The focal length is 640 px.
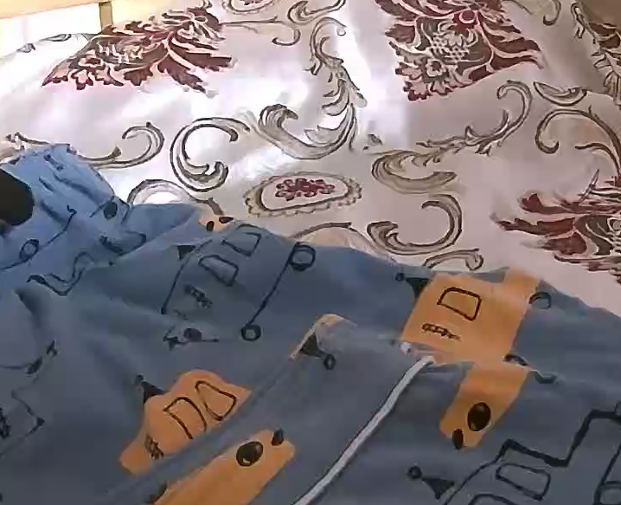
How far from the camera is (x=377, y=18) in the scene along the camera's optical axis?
55.9cm

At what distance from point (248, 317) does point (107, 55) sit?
0.950ft

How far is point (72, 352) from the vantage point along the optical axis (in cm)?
23.0

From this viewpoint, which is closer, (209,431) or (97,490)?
(97,490)

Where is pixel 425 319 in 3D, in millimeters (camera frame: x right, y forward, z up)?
(44, 244, -25)

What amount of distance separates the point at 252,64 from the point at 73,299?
268 mm

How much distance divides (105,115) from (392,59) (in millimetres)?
259

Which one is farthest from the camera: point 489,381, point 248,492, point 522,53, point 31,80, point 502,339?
point 522,53

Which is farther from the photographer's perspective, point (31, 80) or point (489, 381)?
point (31, 80)

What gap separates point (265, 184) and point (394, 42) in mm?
232

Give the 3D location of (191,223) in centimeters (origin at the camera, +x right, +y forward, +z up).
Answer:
(-5.4, 29.3, 1.4)

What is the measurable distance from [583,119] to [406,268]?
277 mm

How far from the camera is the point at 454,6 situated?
1.910 ft

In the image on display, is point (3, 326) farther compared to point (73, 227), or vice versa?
point (73, 227)

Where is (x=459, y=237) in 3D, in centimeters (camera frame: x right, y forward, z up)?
(8.1, 34.7, 0.9)

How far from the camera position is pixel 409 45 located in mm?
550

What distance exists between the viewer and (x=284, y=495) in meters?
0.16

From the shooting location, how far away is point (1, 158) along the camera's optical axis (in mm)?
337

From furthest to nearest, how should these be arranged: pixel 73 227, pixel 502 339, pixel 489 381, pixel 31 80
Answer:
pixel 31 80 → pixel 73 227 → pixel 502 339 → pixel 489 381

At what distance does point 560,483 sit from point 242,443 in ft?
0.30

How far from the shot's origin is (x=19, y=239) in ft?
0.91

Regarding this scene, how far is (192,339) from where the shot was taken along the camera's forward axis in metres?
0.24

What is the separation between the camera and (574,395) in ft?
0.61
